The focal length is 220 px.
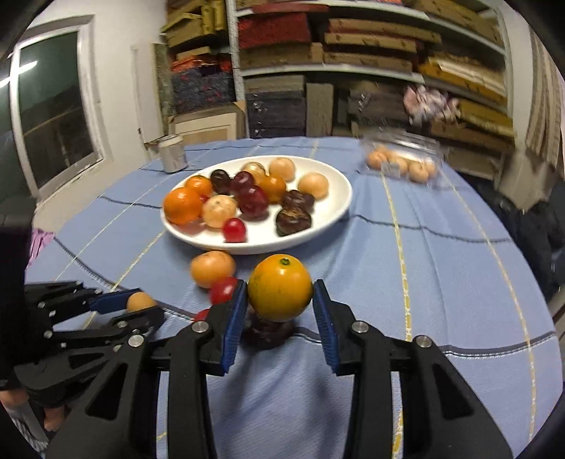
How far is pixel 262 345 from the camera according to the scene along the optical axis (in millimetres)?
150

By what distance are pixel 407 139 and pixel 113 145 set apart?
1.572m

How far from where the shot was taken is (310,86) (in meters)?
1.111

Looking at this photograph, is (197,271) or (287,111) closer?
(197,271)

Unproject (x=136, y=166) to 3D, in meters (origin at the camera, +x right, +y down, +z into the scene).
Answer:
(-1.024, -0.476, 1.263)

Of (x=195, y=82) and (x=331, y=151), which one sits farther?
(x=195, y=82)

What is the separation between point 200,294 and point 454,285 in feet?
0.852

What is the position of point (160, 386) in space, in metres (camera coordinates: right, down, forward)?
(-0.091, 0.118, 0.116)

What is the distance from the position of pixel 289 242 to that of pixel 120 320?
0.533 ft

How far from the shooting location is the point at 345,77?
1044mm

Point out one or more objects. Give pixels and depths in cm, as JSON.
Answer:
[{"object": "yellow-orange fruit", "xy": [278, 293], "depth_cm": 10.8}]

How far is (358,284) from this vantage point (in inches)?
7.49

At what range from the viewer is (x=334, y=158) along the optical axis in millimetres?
464

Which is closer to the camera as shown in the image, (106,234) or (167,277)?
(167,277)

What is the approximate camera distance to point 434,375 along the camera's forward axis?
46 millimetres

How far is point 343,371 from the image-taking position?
6.1 cm

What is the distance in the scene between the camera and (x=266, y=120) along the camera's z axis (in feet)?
4.272

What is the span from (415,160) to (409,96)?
99.8 cm
